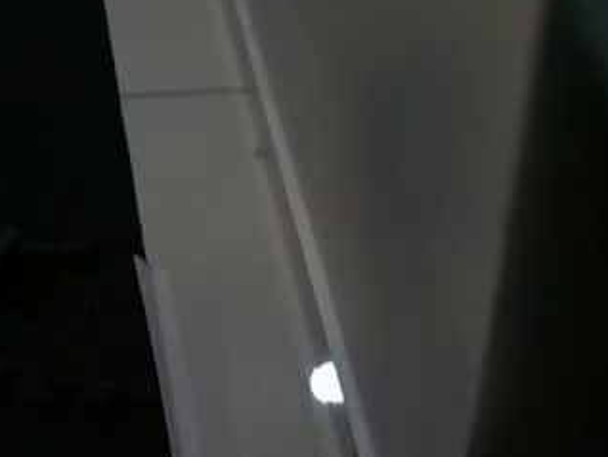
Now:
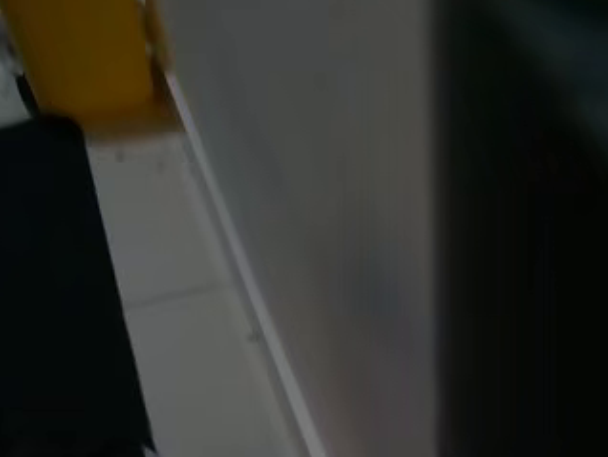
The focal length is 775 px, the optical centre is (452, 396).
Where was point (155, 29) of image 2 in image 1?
out of view
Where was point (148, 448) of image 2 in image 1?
[139, 256]
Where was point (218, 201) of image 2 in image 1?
out of view
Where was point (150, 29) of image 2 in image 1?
out of view
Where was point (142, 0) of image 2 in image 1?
out of view
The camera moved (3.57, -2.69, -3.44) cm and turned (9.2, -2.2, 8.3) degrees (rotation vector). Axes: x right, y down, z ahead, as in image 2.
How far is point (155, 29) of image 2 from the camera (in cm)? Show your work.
Match in image 1: out of view, so can't triangulate
Estimated depth ≈ 110.1 cm
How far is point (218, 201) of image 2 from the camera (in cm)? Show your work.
Match in image 1: out of view, so can't triangulate
Estimated depth ≈ 98.6 cm
